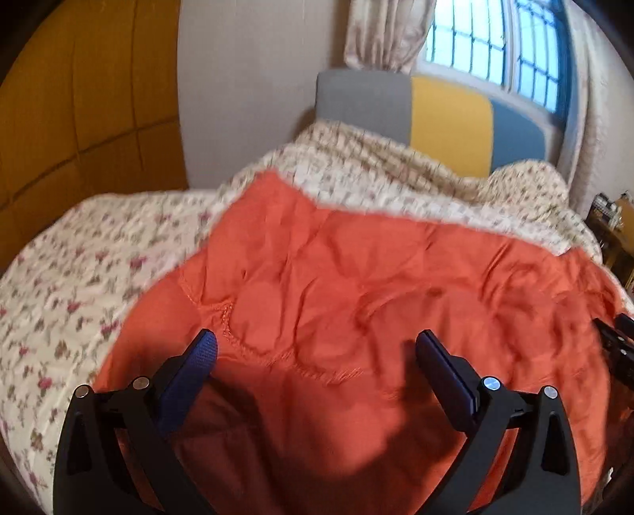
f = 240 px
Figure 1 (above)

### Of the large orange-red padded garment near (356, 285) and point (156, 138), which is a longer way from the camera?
Point (156, 138).

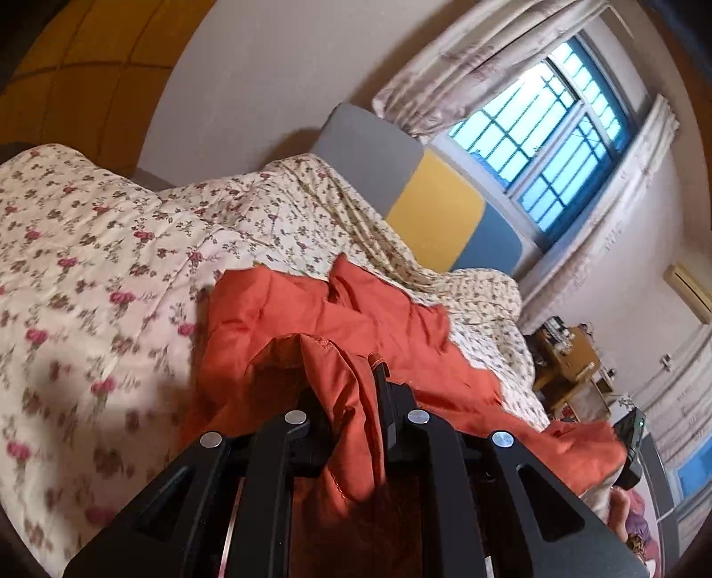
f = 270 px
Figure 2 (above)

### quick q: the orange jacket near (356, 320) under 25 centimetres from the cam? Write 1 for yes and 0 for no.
0

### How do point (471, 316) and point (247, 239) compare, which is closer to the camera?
Point (247, 239).

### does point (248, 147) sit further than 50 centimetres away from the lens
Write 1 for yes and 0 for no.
1

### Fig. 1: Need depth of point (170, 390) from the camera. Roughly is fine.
Approximately 6 centimetres.

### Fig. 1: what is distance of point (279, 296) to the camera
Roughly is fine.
Approximately 14 centimetres.

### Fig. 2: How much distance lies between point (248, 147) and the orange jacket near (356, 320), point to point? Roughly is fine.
Approximately 122 centimetres.

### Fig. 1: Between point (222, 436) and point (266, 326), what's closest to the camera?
Point (222, 436).

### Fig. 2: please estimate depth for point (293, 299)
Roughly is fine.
Approximately 29 centimetres.

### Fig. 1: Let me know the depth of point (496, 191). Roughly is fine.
Approximately 80 centimetres.

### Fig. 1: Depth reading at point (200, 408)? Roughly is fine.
Approximately 9 centimetres.

